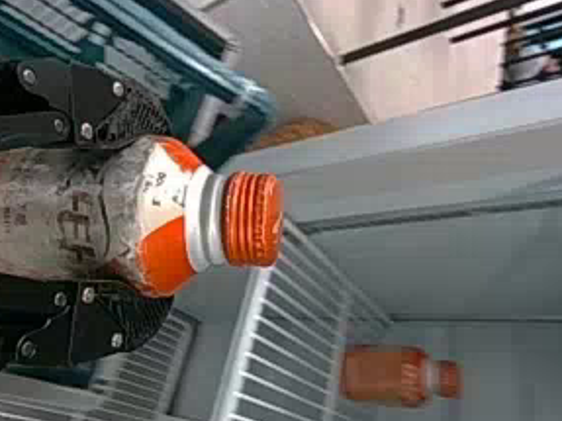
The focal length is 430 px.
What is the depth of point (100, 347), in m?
0.14
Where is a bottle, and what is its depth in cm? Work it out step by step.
Pixel: (390, 376)
Opposite edges: (341, 376), (459, 376)
Apparent span = 459 - 341 = 118 px
True span ≈ 12.7 cm
Depth = focal length × true span / apparent span = 430 × 12.7 / 118 = 46.3 cm
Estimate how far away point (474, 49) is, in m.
2.83
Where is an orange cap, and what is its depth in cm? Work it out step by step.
Pixel: (251, 226)
Opposite edges: (253, 175), (253, 265)
Apparent span = 265 - 175 = 90 px
True span ≈ 3.6 cm
Depth = focal length × true span / apparent span = 430 × 3.6 / 90 = 17.2 cm
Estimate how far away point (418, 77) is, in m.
1.69
